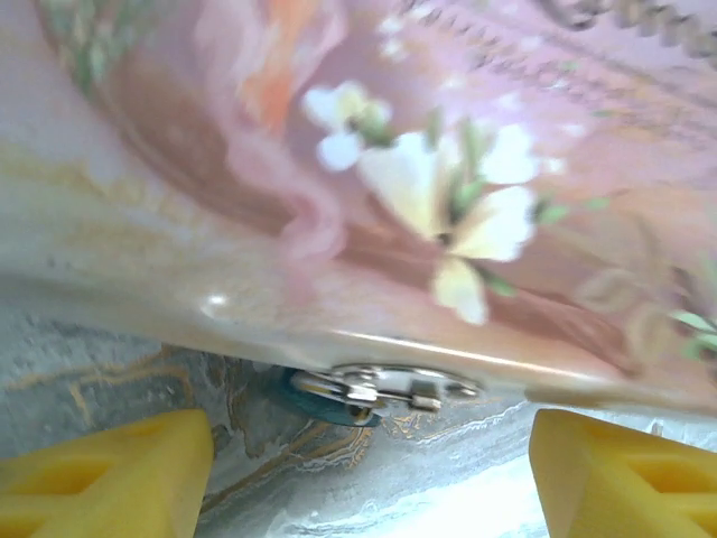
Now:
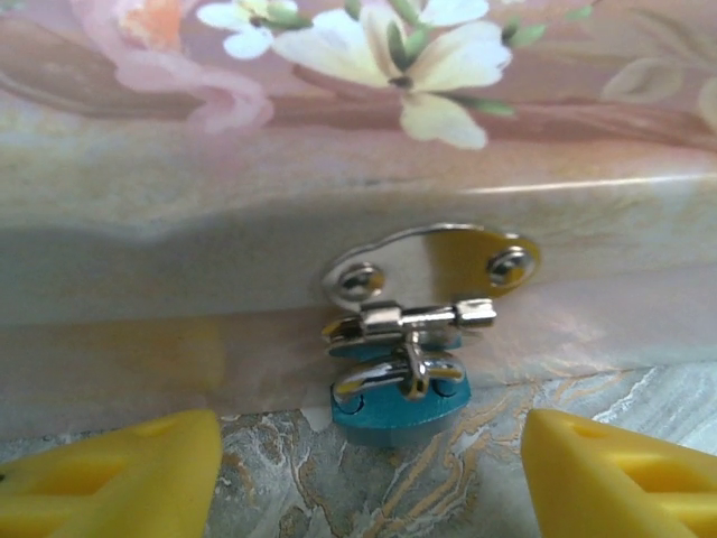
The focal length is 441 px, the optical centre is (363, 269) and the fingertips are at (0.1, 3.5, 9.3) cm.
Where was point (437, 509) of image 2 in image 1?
[331, 456]
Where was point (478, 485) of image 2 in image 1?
[367, 448]
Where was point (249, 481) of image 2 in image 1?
[190, 396]
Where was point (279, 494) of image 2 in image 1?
[212, 413]
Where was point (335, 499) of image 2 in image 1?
[256, 428]
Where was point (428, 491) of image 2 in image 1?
[329, 442]
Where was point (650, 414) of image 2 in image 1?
[510, 431]
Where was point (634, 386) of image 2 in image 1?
[508, 408]
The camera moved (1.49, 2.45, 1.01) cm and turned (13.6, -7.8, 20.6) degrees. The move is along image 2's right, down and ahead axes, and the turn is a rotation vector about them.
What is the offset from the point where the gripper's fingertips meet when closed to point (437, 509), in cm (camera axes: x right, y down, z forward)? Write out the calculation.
Same point in image 1: (331, 456)
Lens distortion: small
With the camera's turn undone = (331, 456) rotated by (-13.6, 7.8, -20.6) degrees = (489, 585)
Shift in y = 585 - 509 = 76 px
Pixels from centre = 585 - 269 = 316 px
Depth = (focal length * move down - pixels from centre * move ahead) / shift = (441 * 2.45 - 316 * 1.01) / 76 = (1080.45 - 319.16) / 76 = 761.29 / 76 = 10.0 cm
Right of the camera = (x - centre x) * depth / focal length = (437 - 363) * 10.0 / 441 = 1.7 cm
Down from the camera = (y - centre y) * depth / focal length = (509 - 269) * 10.0 / 441 = 5.4 cm
From the fingertips = (right, down, depth) - fingertips = (1.7, 5.4, 10.0) - (0.1, 3.5, 9.3) = (1.6, 1.9, 0.7) cm
Between the fingers? no
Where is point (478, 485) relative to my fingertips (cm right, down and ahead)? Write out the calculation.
Same point in image 1: (367, 448)
Lens distortion: small
With the camera's turn undone = (367, 448) rotated by (-13.6, 7.8, -20.6) degrees = (525, 562)
Shift in y = 562 - 485 = 77 px
Pixels from centre = 562 - 269 = 293 px
Depth = (focal length * move down - pixels from centre * move ahead) / shift = (441 * 2.45 - 293 * 1.01) / 77 = (1080.45 - 295.93) / 77 = 784.52 / 77 = 10.2 cm
Right of the camera = (x - centre x) * depth / focal length = (478 - 363) * 10.2 / 441 = 2.7 cm
Down from the camera = (y - centre y) * depth / focal length = (485 - 269) * 10.2 / 441 = 5.0 cm
From the fingertips = (right, down, depth) - fingertips = (2.7, 5.0, 10.2) - (0.1, 3.5, 9.3) = (2.6, 1.5, 0.9) cm
Between the fingers? no
